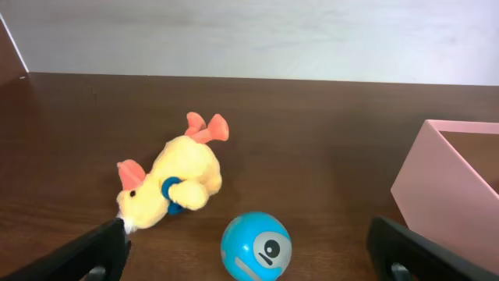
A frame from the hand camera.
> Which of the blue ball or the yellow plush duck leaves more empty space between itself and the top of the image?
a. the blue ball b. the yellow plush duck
a.
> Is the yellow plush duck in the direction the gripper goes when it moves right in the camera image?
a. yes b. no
b.
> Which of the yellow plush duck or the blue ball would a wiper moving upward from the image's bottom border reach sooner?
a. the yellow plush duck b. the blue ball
b.
